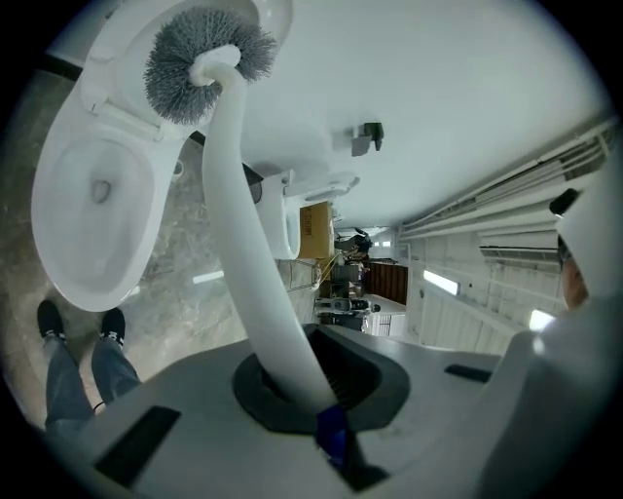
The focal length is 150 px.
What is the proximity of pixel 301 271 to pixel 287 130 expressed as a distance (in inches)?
88.29

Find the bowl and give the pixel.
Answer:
[93,209]

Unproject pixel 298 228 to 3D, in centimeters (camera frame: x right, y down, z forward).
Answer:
(-15.8, -19.2, 134.8)

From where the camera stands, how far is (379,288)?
4993 millimetres

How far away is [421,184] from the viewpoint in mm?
1482

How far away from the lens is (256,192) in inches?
39.90

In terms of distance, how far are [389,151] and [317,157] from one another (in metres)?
0.581

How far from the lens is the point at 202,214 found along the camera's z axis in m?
0.799

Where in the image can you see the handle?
(247, 262)

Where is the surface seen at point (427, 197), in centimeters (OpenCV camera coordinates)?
(169.7, -78.5, 184.2)

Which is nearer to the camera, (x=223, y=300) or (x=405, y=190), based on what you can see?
(x=223, y=300)

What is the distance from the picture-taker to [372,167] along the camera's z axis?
4.010 ft

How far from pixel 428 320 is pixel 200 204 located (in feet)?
14.132

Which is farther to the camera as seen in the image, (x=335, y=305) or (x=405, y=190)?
(x=335, y=305)

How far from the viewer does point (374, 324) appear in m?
4.173

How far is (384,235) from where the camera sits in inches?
193.65

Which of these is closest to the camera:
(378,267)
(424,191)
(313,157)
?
(313,157)

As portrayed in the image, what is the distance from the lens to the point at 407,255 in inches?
156.34

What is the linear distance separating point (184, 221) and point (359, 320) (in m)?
3.975
